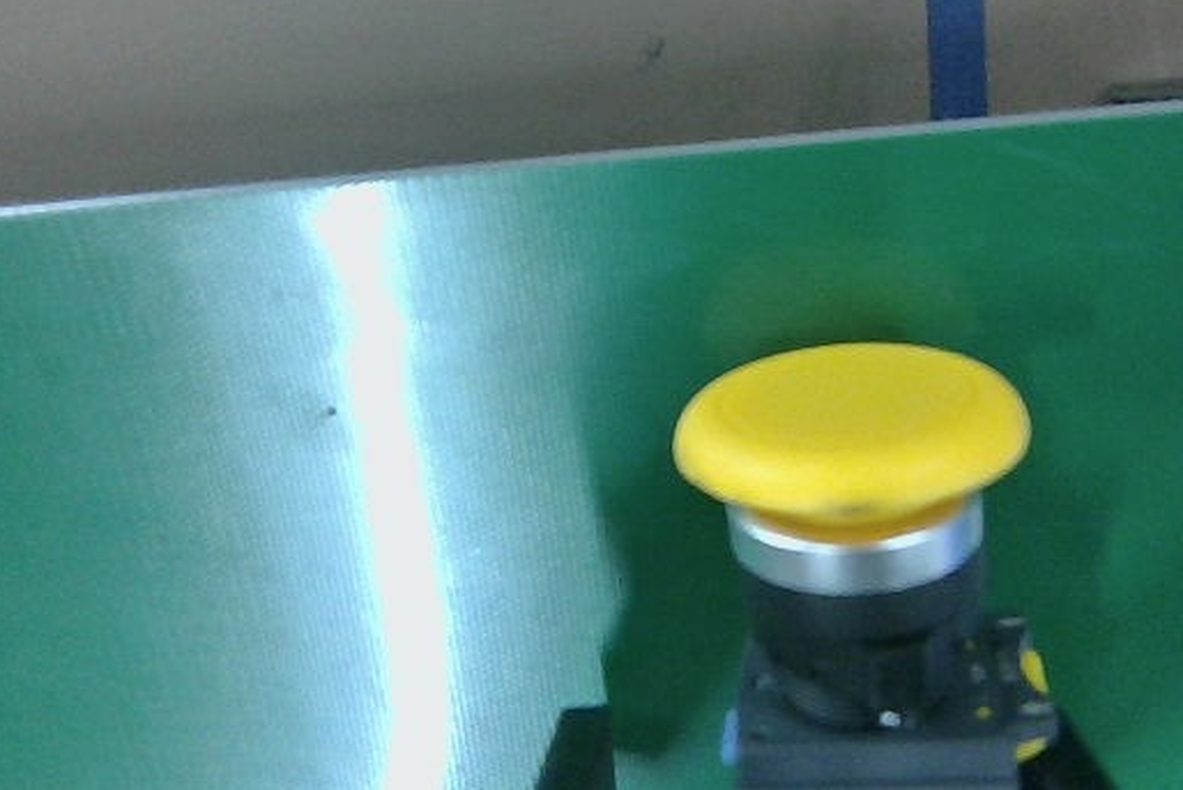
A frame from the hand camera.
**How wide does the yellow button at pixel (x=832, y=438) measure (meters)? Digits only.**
0.040

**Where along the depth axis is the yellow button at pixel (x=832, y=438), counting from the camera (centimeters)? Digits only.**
11.6

